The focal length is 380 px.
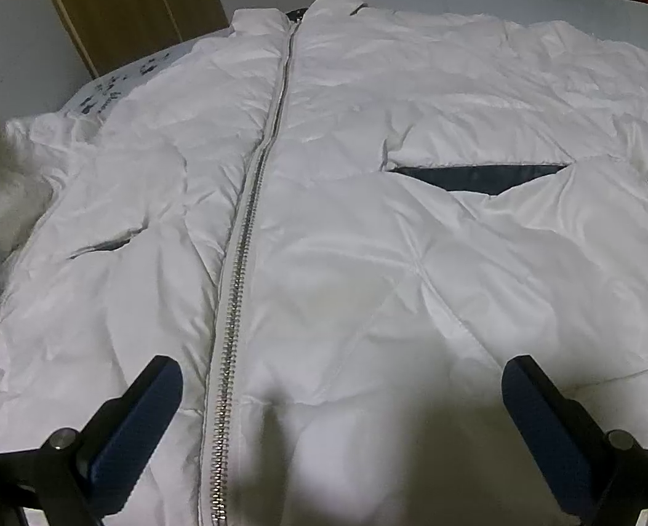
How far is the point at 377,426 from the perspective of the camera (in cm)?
13.1

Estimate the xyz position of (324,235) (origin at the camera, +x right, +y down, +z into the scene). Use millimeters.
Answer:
(0, -14, 196)

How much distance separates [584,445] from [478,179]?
0.558 ft

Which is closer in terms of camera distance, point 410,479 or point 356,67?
point 410,479

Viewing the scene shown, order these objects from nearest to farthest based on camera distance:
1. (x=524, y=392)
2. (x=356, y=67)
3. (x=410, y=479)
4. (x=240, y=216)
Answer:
(x=524, y=392) → (x=410, y=479) → (x=240, y=216) → (x=356, y=67)

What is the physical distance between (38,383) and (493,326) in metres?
0.242

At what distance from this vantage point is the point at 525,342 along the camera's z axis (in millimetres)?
138

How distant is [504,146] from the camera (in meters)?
0.201

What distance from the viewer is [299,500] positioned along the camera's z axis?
0.417ft

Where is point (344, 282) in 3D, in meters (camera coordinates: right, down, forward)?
(0.010, 0.009, 0.175)

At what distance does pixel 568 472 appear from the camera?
61 mm

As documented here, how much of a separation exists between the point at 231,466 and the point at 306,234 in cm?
12.3

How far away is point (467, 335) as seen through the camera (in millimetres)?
149

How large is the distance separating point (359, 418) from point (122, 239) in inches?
8.11

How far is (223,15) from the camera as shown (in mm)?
1636

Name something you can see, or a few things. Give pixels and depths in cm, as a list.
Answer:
- silver zipper (247, 244): 21.8 cm
- white puffer jacket (407, 226): 18.3 cm
- smaller (105, 247): 24.6 cm

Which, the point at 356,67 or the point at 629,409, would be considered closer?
the point at 629,409

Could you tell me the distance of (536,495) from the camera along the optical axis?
9.8cm
